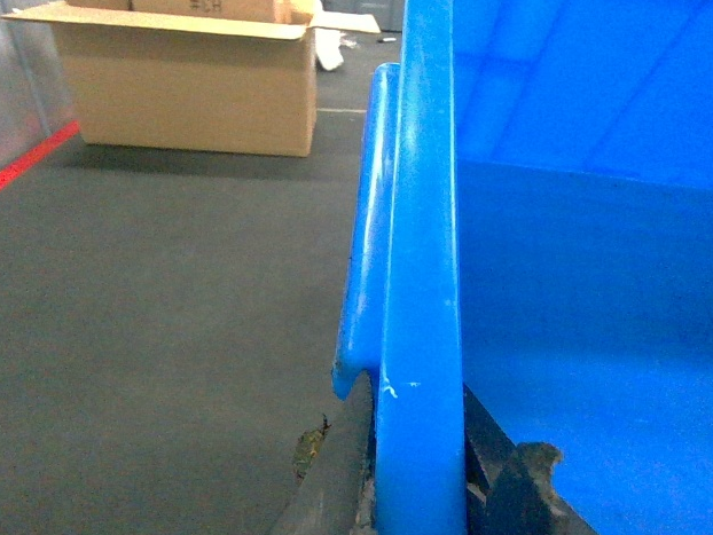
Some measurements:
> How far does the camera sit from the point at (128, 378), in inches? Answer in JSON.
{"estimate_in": 18.2}
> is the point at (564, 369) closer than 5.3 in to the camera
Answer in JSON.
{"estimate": false}
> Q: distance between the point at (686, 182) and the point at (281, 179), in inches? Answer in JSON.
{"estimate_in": 25.9}
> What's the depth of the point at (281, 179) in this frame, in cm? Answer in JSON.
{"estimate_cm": 85.4}
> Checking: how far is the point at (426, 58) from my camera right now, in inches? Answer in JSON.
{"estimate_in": 5.0}
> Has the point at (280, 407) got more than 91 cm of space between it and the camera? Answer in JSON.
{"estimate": false}
